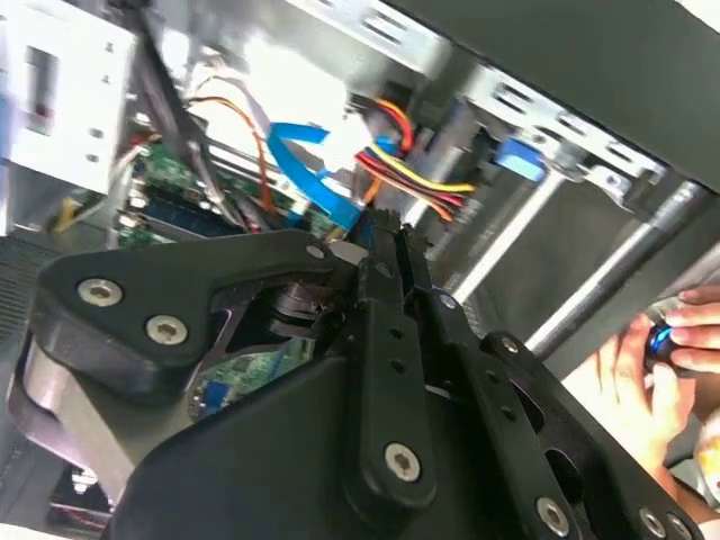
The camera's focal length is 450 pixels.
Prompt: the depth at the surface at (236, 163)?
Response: 32.4 centimeters.

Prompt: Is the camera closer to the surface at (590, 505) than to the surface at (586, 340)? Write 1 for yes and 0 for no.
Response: 1

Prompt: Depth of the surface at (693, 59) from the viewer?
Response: 13.1 centimeters.

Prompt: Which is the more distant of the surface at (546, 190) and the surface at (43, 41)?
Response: The surface at (546, 190).

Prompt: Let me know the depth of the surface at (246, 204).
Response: 27.0 centimeters.

